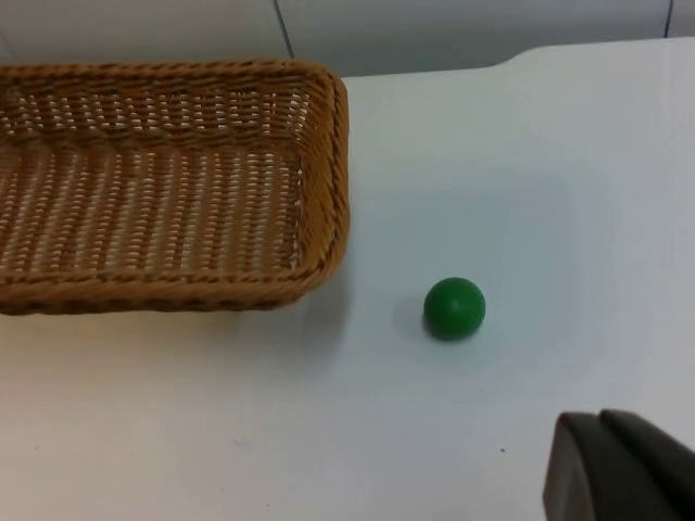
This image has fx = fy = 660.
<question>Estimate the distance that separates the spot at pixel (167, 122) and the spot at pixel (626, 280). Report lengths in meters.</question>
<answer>0.401 meters</answer>
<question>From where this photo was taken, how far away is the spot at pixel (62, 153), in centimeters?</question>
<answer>I'd say 62.3 centimeters.</answer>
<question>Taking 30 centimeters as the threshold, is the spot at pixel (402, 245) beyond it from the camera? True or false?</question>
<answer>true</answer>
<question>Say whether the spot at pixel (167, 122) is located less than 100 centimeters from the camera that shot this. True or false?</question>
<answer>true</answer>
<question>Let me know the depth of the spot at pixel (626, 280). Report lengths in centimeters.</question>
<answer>Depth: 47.5 centimeters.</answer>
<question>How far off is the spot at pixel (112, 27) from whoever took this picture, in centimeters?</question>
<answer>That's 81.0 centimeters.</answer>
